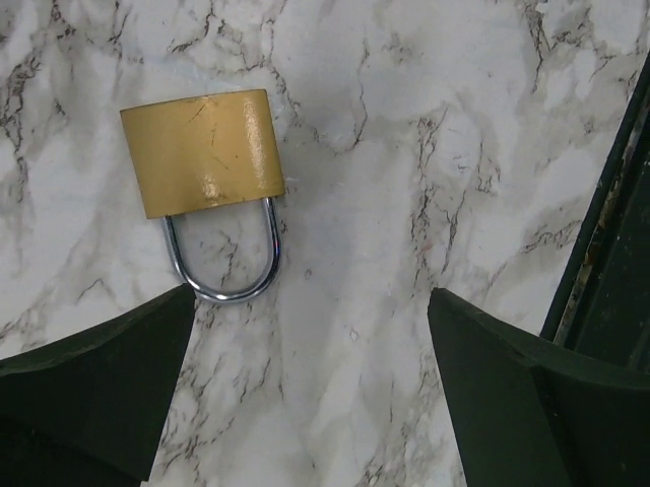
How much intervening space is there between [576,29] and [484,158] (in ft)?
0.29

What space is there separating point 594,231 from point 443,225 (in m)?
0.10

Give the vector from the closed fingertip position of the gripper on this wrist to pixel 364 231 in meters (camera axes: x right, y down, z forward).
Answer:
(0.026, -0.028, 0.067)

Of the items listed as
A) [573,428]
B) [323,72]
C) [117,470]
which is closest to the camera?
[573,428]

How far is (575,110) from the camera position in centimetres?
22.6

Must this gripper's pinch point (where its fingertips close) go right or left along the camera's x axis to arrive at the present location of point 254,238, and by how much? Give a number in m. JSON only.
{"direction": "left", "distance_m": 0.032}

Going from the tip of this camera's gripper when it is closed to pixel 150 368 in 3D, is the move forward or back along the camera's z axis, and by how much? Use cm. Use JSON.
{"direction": "back", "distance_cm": 3.6}

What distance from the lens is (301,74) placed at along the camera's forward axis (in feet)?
0.66

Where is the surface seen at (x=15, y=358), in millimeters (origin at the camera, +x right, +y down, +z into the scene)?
(-64, 23, 80)

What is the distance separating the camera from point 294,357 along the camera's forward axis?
22.0 cm

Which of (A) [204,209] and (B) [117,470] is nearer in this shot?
(B) [117,470]

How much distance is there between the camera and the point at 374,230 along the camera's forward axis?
217 mm

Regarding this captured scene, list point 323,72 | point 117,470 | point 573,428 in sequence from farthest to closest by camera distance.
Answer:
point 323,72 > point 117,470 > point 573,428

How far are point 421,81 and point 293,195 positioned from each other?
3.59 inches

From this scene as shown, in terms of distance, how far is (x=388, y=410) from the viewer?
23.5cm

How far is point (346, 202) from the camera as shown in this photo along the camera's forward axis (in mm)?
213

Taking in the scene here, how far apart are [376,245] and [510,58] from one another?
12.6cm

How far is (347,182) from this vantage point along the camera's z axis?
211 millimetres

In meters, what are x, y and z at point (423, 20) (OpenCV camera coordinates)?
(0.050, -0.119, 0.205)

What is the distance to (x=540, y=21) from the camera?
0.21 metres

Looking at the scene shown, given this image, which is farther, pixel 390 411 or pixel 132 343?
pixel 390 411

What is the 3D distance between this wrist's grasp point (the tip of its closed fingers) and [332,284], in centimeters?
6.9

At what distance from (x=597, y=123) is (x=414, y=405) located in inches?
7.78

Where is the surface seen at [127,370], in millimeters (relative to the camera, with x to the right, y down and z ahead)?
(-51, 31, 100)

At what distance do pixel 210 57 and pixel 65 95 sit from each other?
0.07 m

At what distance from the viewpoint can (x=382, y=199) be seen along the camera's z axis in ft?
0.71

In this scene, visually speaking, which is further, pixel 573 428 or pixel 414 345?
pixel 414 345
